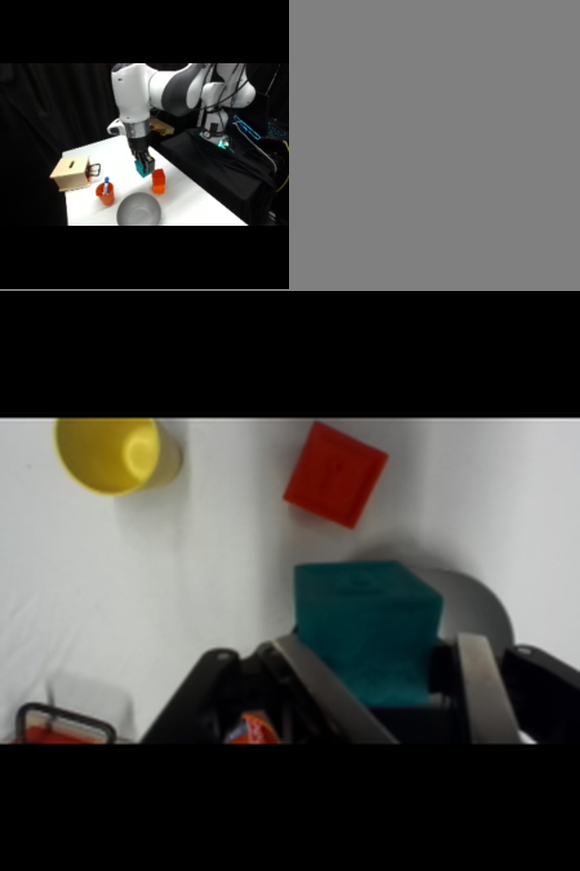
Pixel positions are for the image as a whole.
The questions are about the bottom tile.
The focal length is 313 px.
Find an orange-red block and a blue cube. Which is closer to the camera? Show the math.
Orange-red block: at (335, 473), depth ≈ 21.0 cm
Blue cube: at (366, 631), depth ≈ 11.5 cm
Compare the depths: 11.5 < 21.0
Closer to the camera: blue cube
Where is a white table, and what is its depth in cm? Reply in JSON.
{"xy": [195, 576], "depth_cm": 33.5}
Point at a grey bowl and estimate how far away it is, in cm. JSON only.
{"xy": [472, 602], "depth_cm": 30.1}
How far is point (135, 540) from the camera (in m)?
0.327
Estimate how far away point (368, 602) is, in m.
0.112
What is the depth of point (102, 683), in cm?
36.2
